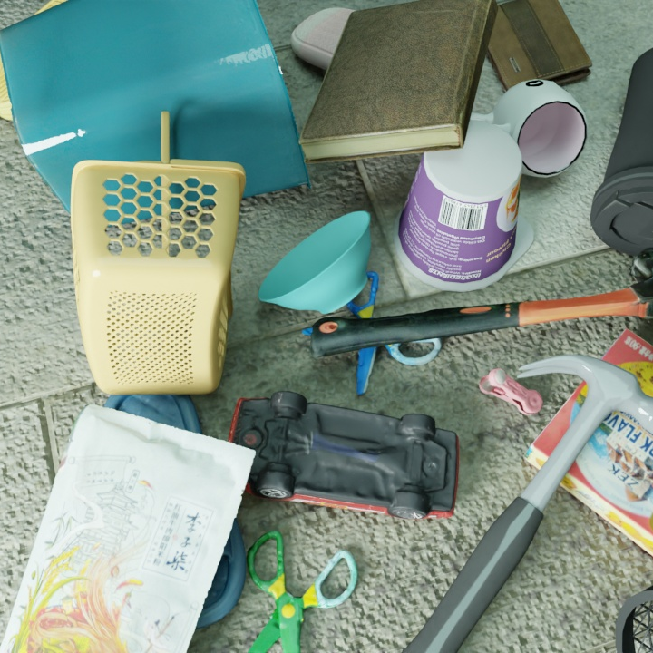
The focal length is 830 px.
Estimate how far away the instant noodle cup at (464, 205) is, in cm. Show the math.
Edge pixels: (473, 118), (473, 290)
Actual span parallel to the image plane ≈ 15.5 cm
Apparent span = 290 - 118 = 172 px
Depth = focal length × actual span / apparent span = 830 × 15.5 / 172 = 74.8 cm
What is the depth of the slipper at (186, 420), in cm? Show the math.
Edge pixels: (136, 394), (228, 614)
Actual span parallel to the image plane ≈ 18.7 cm
Apparent span = √((228 - 136)² + (614 - 394)²) = 238 px
Depth = focal length × actual span / apparent span = 830 × 18.7 / 238 = 65.2 cm
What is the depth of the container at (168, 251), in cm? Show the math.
Edge pixels: (165, 110), (165, 394)
Actual span parallel to the image plane ≈ 22.7 cm
Apparent span = 394 - 110 = 284 px
Depth = focal length × actual span / apparent span = 830 × 22.7 / 284 = 66.3 cm
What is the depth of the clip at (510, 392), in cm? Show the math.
Edge pixels: (483, 376), (541, 408)
Actual span parallel to the image plane ≈ 5.8 cm
Apparent span = √((541 - 483)² + (408 - 376)²) = 66 px
Depth = focal length × actual span / apparent span = 830 × 5.8 / 66 = 72.9 cm
